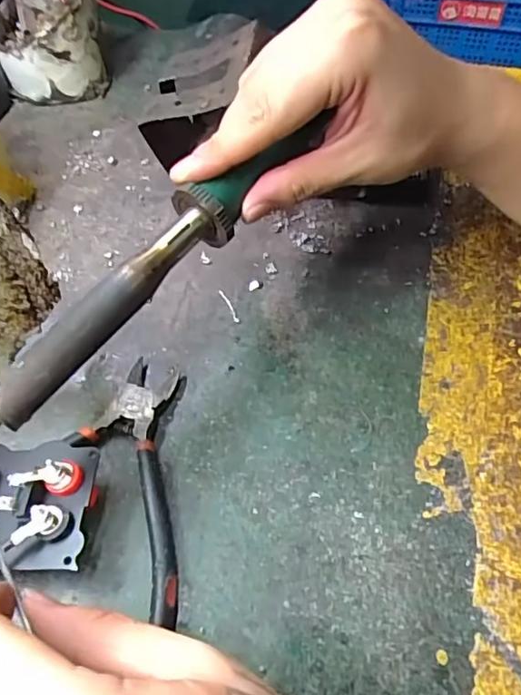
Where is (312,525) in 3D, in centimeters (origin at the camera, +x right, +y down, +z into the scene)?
(2.4, 8.1, 26.2)

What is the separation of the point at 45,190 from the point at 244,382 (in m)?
0.201

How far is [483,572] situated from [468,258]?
0.179 metres

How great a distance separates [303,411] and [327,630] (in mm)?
100

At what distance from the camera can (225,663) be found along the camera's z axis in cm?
17.0

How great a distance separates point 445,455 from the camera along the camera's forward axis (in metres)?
0.279

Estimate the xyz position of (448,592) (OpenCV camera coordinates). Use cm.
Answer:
(8.0, 10.4, 24.6)

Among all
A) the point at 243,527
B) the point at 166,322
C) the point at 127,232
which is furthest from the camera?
the point at 127,232

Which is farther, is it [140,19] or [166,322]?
[140,19]

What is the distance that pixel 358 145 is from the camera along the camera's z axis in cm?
25.2

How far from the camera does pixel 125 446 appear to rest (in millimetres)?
283

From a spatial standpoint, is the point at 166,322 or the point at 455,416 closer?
the point at 455,416

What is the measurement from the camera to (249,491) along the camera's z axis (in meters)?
0.271

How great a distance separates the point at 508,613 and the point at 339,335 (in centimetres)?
15.2

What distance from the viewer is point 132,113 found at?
0.424 metres

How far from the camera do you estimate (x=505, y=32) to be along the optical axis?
134.9cm

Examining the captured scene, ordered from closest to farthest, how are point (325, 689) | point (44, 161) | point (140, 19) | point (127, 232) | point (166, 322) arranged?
1. point (325, 689)
2. point (166, 322)
3. point (127, 232)
4. point (44, 161)
5. point (140, 19)

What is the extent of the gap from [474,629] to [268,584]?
86mm

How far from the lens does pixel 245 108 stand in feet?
0.812

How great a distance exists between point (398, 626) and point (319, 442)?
0.086 meters

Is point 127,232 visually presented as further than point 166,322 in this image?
Yes

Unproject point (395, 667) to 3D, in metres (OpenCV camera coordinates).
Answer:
(0.054, 0.128, 0.232)

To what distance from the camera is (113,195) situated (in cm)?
37.9
